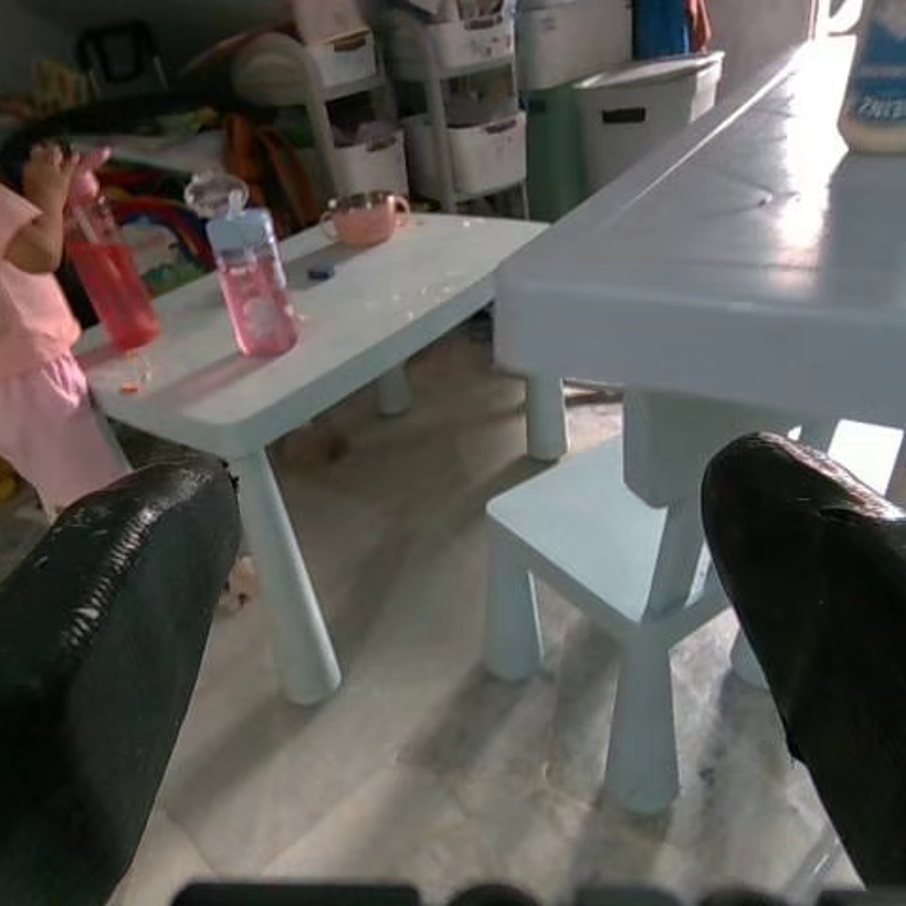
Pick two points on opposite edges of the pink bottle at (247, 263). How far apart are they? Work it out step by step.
True span ≈ 24.6 cm
Endpoints: (216, 173), (279, 353)
Span in pixels = √((279 − 216)² + (353 − 173)²) = 191 px
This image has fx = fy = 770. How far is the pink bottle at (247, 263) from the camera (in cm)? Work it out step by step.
Distance from the camera = focal length × true span / span in pixels = 770 × 24.6 / 191 = 99.2 cm
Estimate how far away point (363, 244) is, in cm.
134.4
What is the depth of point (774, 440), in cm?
9.7
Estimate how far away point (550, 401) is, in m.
1.40
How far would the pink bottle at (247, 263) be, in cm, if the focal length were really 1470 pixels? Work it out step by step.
Distance from the camera = focal length × true span / span in pixels = 1470 × 24.6 / 191 = 189.3 cm
